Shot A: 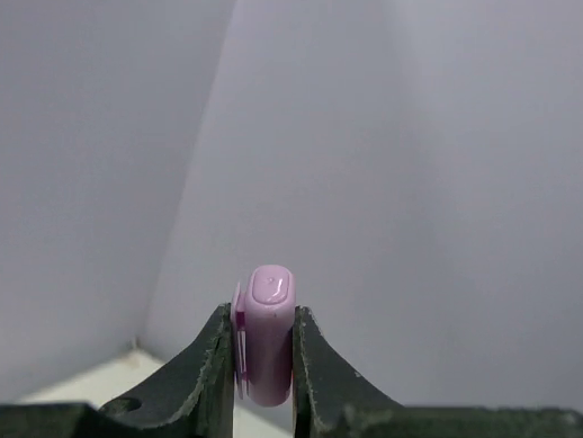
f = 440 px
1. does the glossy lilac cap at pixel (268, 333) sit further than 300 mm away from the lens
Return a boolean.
False
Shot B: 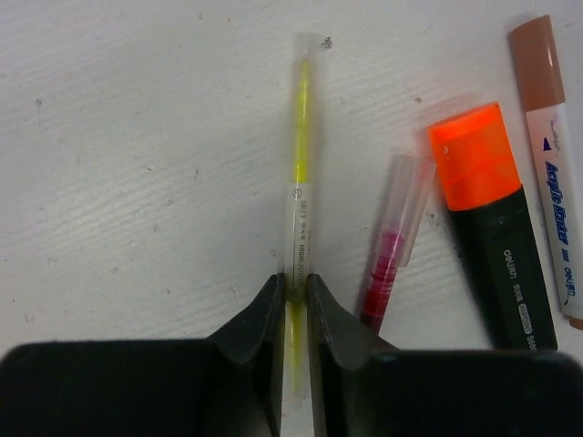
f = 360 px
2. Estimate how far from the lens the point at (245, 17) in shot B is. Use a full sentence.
The point at (245, 17) in shot B appears at a camera distance of 131 mm.
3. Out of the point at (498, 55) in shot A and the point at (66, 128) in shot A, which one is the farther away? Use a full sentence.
Of the point at (498, 55) in shot A and the point at (66, 128) in shot A, the more remote from the camera is the point at (498, 55) in shot A.
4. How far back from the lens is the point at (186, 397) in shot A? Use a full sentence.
The z-distance from the camera to the point at (186, 397) in shot A is 74 mm.
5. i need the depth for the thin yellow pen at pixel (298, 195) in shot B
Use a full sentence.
The thin yellow pen at pixel (298, 195) in shot B appears at a camera distance of 143 mm.
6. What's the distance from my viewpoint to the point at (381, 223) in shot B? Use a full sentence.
The camera depth at the point at (381, 223) in shot B is 145 mm.
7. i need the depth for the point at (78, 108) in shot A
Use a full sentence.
The camera is separated from the point at (78, 108) in shot A by 613 mm.
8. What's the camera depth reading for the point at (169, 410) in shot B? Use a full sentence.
The point at (169, 410) in shot B has a depth from the camera of 31 mm.
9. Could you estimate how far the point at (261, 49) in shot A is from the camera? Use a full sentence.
Along the camera's viewing axis, the point at (261, 49) in shot A is 850 mm out.
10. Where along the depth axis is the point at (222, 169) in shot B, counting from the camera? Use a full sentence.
The point at (222, 169) in shot B appears at a camera distance of 142 mm.
